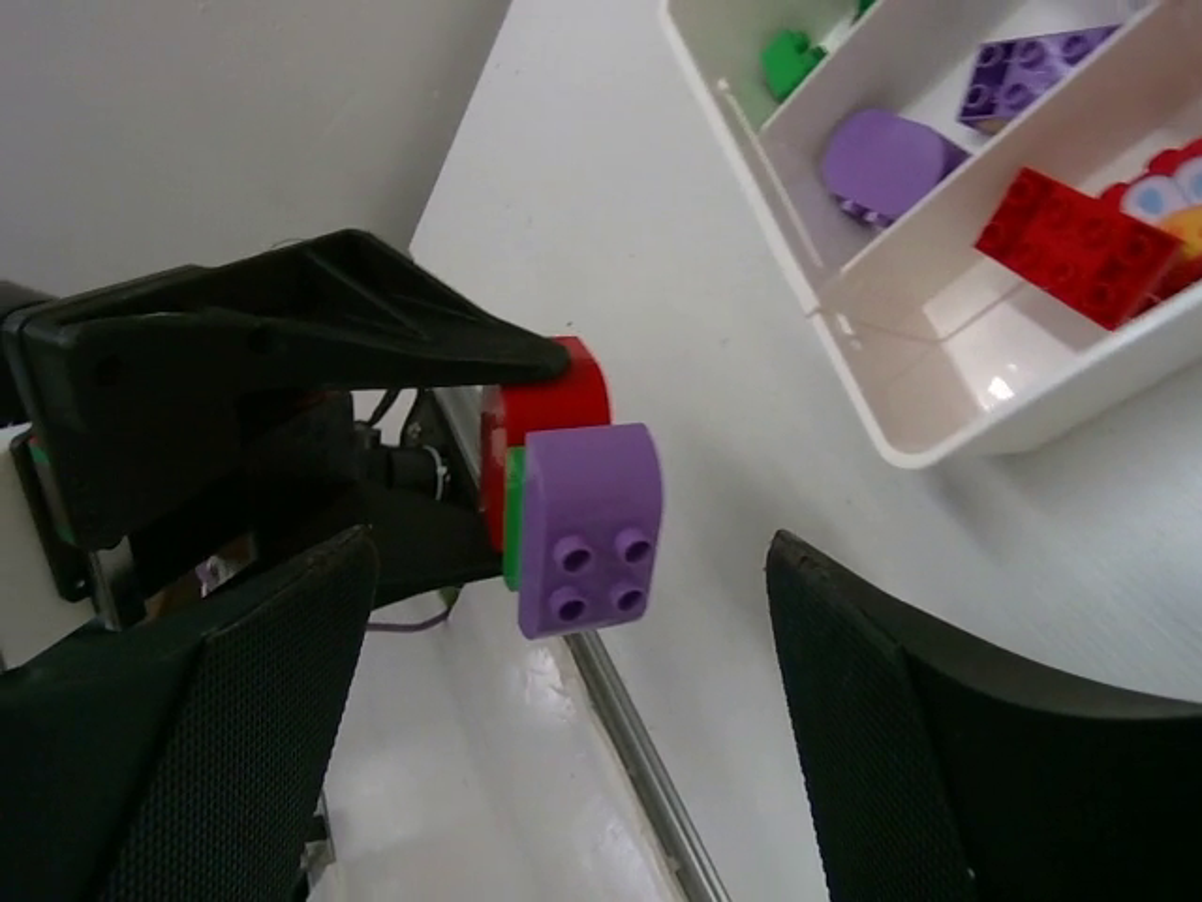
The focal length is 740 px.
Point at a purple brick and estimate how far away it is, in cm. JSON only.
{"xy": [594, 487], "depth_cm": 17.9}
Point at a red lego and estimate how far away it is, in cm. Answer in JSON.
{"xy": [1092, 254], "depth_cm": 23.9}
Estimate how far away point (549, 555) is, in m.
0.182
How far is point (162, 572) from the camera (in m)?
0.206
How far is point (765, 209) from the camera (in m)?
0.297
